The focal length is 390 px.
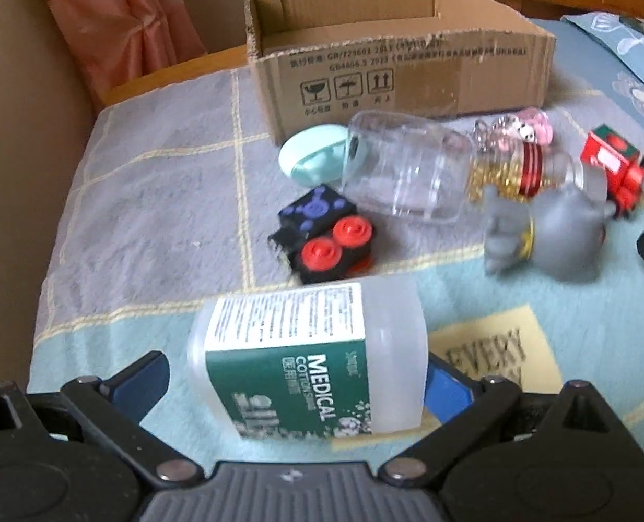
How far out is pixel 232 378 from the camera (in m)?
0.118

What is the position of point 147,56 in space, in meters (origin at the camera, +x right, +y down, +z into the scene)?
(-0.312, -0.378, 0.590)

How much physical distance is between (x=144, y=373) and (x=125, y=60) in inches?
27.41

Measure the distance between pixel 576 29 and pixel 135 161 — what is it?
0.970 m

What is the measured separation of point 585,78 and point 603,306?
599mm

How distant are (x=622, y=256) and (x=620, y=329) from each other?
58mm

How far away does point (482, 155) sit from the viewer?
0.691 feet

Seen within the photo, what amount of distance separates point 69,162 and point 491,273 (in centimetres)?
68.9

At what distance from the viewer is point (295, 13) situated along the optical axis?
0.415 m

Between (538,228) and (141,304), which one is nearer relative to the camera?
(538,228)

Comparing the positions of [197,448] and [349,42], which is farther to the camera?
[349,42]

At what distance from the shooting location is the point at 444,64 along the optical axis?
0.256 m

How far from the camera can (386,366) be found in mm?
115

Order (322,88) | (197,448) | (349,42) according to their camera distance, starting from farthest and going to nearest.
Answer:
(322,88)
(349,42)
(197,448)

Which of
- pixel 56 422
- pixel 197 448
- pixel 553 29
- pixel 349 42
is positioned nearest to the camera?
pixel 56 422

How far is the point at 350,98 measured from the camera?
26.8 cm

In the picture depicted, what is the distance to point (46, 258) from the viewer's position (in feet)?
1.614

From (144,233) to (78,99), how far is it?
585 mm

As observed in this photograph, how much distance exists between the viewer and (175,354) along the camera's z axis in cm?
19.5

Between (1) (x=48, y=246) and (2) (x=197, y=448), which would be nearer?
(2) (x=197, y=448)

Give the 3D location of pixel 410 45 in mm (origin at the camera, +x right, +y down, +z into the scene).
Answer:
(65, -152, 241)

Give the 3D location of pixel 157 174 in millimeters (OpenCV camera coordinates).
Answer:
(-131, -70, 287)

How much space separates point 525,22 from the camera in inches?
10.69
